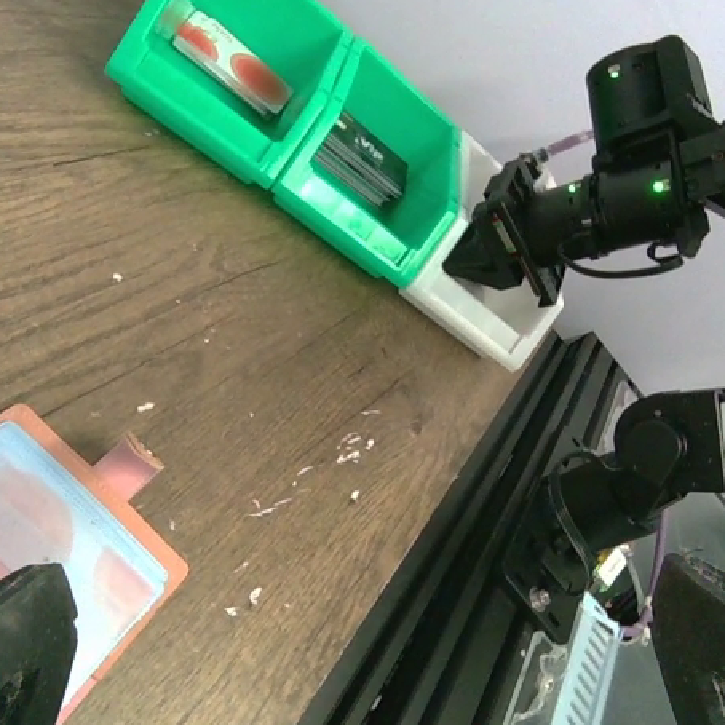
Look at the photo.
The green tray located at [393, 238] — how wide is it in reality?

I'd put it at 12.1 cm.

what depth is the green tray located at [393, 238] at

45.2 cm or so.

